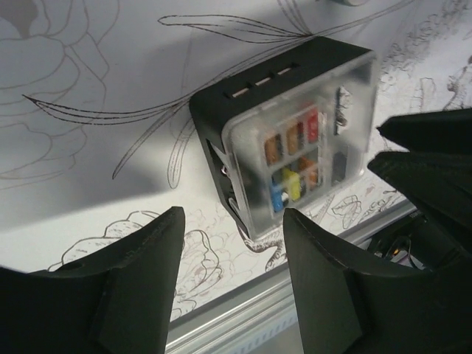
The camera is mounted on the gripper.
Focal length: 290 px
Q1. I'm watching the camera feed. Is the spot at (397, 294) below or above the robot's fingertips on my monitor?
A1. The spot at (397, 294) appears below the robot's fingertips in the image.

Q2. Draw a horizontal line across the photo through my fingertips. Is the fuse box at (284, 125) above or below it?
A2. The fuse box at (284, 125) appears above the fingertips in the photo.

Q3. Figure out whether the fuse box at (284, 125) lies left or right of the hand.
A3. Should be right.

